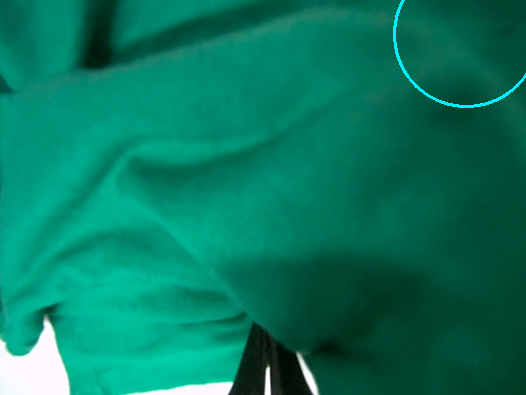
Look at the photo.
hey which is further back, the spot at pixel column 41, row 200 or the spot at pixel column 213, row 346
the spot at pixel column 213, row 346

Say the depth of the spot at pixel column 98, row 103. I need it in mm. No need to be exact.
65 millimetres

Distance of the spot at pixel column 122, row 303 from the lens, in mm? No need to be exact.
94 millimetres

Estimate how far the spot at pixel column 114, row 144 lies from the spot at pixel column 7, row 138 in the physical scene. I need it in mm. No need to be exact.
40 millimetres

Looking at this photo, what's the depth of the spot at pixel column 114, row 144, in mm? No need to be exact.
67 millimetres

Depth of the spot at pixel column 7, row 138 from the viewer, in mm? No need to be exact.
74 millimetres

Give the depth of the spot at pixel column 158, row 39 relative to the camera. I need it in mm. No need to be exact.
63 millimetres

